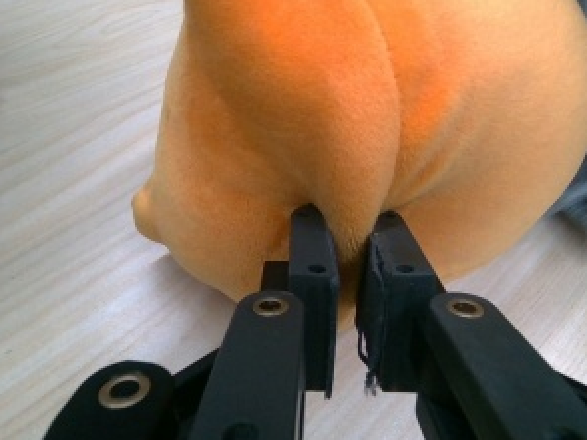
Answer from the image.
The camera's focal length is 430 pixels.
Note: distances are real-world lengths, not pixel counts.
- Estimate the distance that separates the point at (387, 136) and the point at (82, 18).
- About 23.1 centimetres, straight-line.
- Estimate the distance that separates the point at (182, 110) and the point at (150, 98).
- About 13.3 centimetres, straight-line.
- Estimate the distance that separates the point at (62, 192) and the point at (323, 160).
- About 13.9 centimetres, straight-line.
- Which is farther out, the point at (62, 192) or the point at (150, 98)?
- The point at (150, 98) is farther.
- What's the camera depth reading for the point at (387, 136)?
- It's roughly 8.7 centimetres from the lens.
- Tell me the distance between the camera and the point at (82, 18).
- Roughly 24.5 centimetres from the viewpoint.
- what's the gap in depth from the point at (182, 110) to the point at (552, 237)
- 9.9 centimetres farther.
